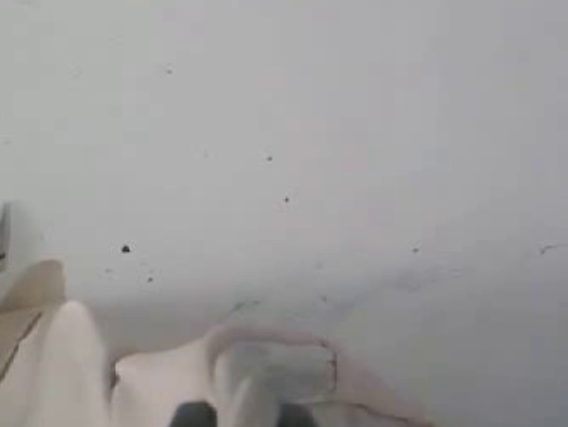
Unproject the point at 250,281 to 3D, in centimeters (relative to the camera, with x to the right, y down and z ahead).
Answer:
(-1.5, 3.0, 37.3)

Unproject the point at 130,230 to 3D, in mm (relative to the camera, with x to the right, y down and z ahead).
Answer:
(-74, 8, 396)

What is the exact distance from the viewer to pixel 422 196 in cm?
37.8

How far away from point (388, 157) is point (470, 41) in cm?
7.2

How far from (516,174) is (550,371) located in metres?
0.089

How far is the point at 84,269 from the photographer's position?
0.391 metres

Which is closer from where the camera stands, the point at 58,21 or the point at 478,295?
the point at 478,295

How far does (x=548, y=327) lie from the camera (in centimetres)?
34.1

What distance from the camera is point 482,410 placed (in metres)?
0.330

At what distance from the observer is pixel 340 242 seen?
374 millimetres

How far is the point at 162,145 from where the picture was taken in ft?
1.365

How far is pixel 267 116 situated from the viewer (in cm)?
41.3

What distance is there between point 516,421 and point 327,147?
14.9 cm

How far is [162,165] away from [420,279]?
138mm

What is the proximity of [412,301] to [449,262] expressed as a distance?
2.4 cm

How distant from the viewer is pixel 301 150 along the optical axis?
0.400 metres

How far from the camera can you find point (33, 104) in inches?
17.45

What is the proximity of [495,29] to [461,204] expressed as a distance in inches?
3.75

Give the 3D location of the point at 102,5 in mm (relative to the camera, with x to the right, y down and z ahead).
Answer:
(-101, -116, 467)
